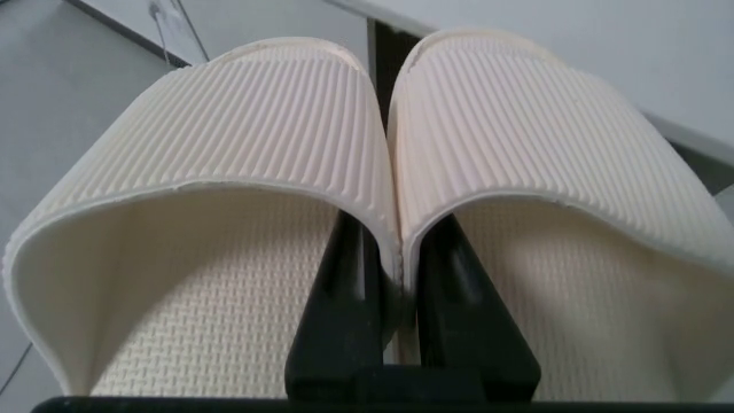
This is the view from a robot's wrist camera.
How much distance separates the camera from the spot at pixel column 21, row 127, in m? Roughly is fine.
Approximately 1.5 m.

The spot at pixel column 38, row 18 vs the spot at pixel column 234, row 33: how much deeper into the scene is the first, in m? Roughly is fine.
Close to 0.6 m.

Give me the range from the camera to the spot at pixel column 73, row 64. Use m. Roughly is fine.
Roughly 1.6 m.

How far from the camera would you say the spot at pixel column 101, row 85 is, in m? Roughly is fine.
I'd say 1.5 m.

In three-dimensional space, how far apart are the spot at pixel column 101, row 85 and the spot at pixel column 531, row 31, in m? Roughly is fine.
Roughly 1.8 m.

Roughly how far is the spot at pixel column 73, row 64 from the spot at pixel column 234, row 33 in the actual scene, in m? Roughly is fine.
That's roughly 1.0 m.

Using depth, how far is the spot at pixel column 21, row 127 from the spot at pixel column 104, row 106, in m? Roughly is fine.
It's about 0.3 m.

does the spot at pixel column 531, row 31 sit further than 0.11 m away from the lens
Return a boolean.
true

